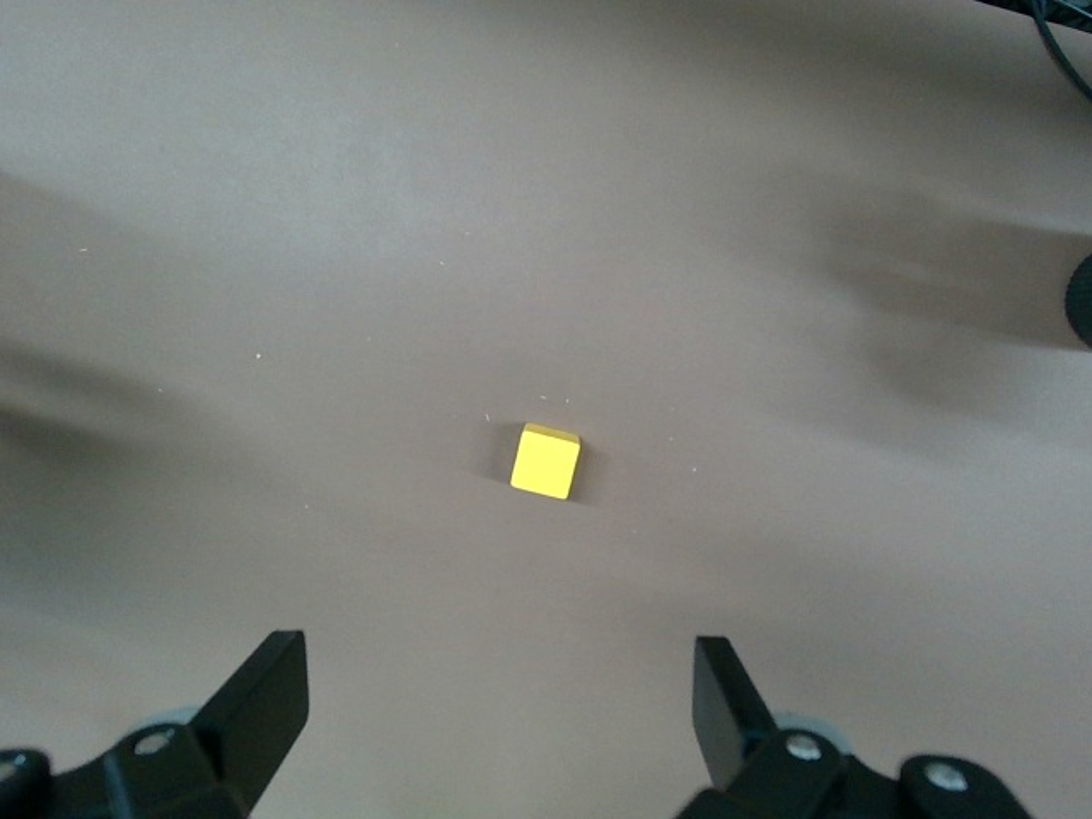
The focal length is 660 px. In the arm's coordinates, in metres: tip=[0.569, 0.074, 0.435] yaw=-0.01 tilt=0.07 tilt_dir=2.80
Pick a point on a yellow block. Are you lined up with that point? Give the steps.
Yellow block: pixel (548, 453)
Going straight down, the gripper lands at: (564, 439)
Error right in the picture ≈ -0.013 m
Error up in the picture ≈ -0.011 m
Picture right, in the arm's axes = (cos(yaw), sin(yaw)) = (cos(-0.01), sin(-0.01)) = (1.000, -0.010)
Picture up, in the arm's axes = (-sin(yaw), cos(yaw)) = (0.010, 1.000)
Move = error right × picture right + error up × picture up = -0.013 × (1.000, -0.010) + (-0.011) × (0.010, 1.000) = (-0.013, -0.011) m
New position = tip + move = (0.569, 0.074) + (-0.013, -0.011) = (0.556, 0.063) m
Distance to move = √((-0.013)² + (-0.011)²) = 0.017 m
Lined up (within 0.02 m)? 0.017 < 0.02, so yes
